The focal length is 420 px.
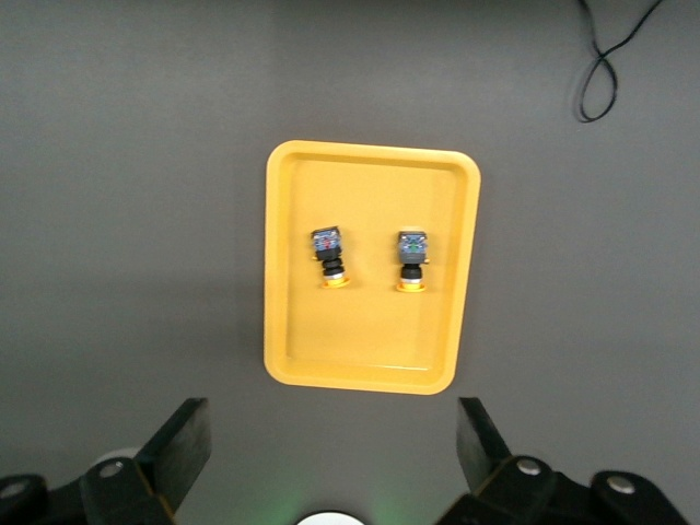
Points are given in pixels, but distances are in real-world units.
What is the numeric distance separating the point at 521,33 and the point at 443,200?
217 mm

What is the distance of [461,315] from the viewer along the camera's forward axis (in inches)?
22.35

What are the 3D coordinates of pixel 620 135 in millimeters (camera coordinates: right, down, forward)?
(337, -162, 527)

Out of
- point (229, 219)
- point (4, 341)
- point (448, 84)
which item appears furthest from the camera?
point (4, 341)

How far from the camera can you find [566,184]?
0.543 metres

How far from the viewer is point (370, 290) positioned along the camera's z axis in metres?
0.584

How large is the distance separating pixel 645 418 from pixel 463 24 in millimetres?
607

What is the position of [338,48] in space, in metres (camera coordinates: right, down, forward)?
(-0.017, -0.263, 0.513)

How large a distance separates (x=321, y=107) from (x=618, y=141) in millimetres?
377

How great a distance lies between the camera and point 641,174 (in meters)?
0.537

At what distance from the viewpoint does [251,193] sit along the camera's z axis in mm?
558

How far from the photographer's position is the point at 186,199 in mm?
562

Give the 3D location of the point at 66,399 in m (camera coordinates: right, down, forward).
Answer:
(-0.438, 0.207, 0.640)

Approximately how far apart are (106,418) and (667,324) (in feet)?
2.736

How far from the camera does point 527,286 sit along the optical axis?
0.576m

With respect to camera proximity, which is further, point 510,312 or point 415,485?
point 415,485

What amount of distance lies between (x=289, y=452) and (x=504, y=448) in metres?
0.601

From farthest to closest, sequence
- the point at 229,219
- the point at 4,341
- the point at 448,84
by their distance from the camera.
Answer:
the point at 4,341 → the point at 229,219 → the point at 448,84

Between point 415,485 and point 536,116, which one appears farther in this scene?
point 415,485

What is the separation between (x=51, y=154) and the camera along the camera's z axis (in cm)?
55.3

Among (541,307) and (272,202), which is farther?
(541,307)

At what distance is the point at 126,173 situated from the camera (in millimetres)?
556

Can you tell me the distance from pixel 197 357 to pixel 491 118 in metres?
0.519
